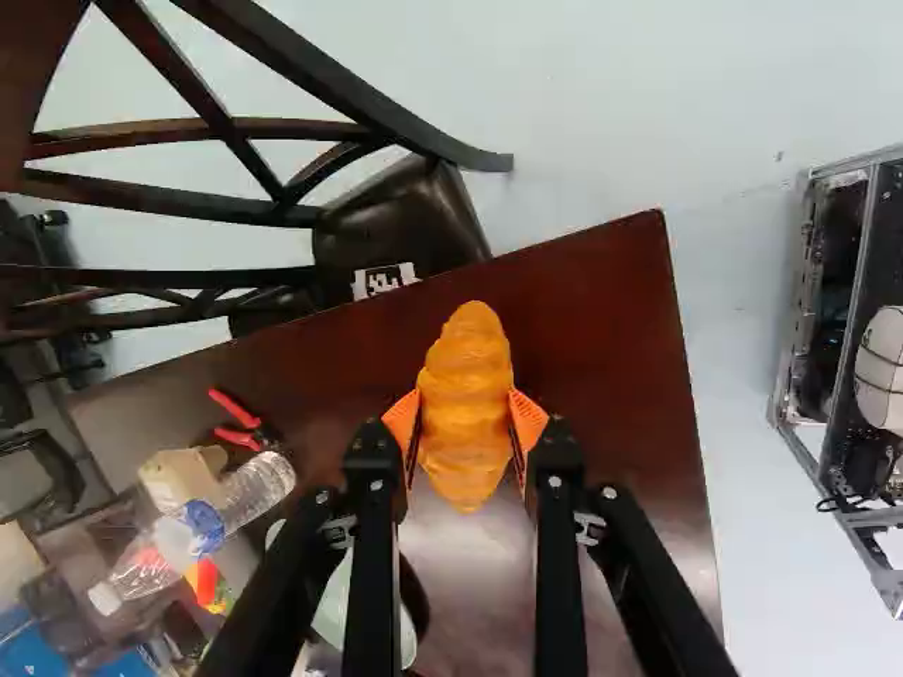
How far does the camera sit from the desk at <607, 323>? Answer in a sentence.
Looking through the camera, the desk at <607, 323> is about 0.211 metres away.

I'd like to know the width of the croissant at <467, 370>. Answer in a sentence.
For the croissant at <467, 370>, the width is 0.046 metres.

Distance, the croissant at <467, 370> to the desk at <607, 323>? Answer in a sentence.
The distance separating the croissant at <467, 370> and the desk at <607, 323> is roughly 0.099 metres.

